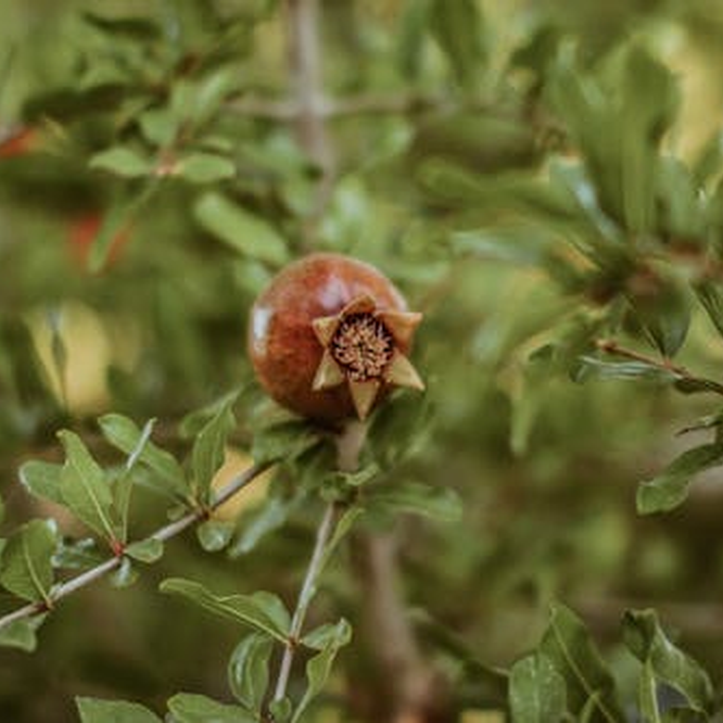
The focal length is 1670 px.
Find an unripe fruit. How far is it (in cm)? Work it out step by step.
Location: (331, 337)
Edge pixels: (252, 311), (415, 370)
Apparent size = sqrt((415 - 252)^2 + (370 - 311)^2) = 173 px
Physical size ≈ 5.1 cm
Distance = focal length * physical size / apparent size = 1670 * 5.1 / 173 = 49.2 cm
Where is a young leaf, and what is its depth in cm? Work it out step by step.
Location: (237, 606)
Edge pixels: (161, 582), (287, 624)
Apparent size = sqrt((287 - 161)^2 + (624 - 582)^2) = 133 px
Physical size ≈ 3.7 cm
Distance = focal length * physical size / apparent size = 1670 * 3.7 / 133 = 46.5 cm
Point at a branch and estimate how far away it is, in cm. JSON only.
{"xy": [85, 576], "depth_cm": 46.2}
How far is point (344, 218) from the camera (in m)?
0.579
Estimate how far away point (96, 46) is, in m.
0.572
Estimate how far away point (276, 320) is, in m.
0.495
